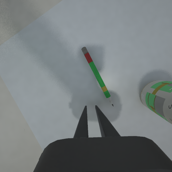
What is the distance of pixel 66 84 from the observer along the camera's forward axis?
16.4 centimetres

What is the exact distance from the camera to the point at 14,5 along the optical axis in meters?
0.156

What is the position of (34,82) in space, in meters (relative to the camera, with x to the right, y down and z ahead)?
(-0.110, -0.007, 0.173)

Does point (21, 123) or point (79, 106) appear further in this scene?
point (21, 123)

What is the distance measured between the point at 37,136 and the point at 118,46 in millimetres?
261

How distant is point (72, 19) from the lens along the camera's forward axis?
0.473 ft

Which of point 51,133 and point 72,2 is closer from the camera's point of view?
point 72,2

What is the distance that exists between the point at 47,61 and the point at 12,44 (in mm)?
81

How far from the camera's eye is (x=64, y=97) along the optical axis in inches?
6.63

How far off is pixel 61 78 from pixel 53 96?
44 mm

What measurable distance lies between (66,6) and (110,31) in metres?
0.088

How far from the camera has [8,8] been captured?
0.159 meters

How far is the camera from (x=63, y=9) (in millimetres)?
144

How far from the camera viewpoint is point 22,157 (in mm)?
211

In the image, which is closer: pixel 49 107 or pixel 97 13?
pixel 97 13

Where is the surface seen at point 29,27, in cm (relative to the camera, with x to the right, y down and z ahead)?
(-10.8, -11.3, 15.7)

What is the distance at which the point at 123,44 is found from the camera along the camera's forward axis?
14.0 centimetres

